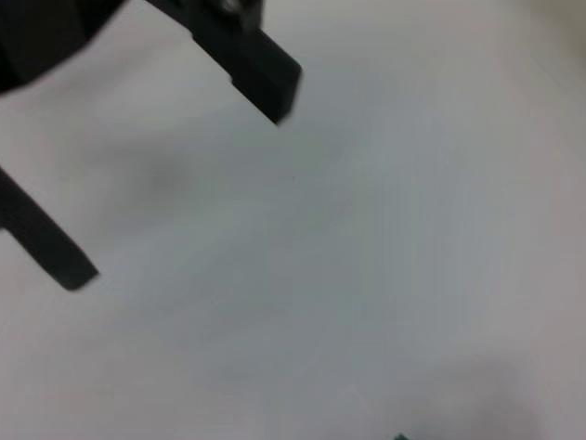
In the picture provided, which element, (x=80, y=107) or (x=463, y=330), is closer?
(x=463, y=330)

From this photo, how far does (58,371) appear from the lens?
217 millimetres

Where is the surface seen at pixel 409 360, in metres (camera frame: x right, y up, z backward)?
(0.044, -0.053, -0.211)

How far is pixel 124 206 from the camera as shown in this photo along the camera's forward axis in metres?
0.244

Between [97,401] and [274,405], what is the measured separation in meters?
0.067

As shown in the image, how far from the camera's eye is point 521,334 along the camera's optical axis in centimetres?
21.3

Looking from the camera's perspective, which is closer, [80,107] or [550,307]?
[550,307]

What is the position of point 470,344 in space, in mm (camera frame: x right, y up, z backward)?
(67, -47, -212)

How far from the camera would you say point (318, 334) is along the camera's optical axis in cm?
21.7

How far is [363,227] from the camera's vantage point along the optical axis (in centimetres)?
23.4

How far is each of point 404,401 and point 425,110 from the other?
0.127 m

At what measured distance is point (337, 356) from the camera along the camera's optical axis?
8.36 inches

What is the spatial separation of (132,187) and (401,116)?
123 millimetres

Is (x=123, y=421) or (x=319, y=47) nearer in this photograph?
(x=123, y=421)

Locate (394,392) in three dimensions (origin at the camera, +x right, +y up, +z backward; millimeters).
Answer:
(37, -63, -206)

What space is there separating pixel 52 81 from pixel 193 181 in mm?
92

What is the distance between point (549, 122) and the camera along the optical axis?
24.7 centimetres

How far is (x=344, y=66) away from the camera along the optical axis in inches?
10.59

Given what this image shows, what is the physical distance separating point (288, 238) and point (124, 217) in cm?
7.1

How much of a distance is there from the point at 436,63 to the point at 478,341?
13.1cm

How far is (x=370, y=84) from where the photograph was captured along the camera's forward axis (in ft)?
0.862
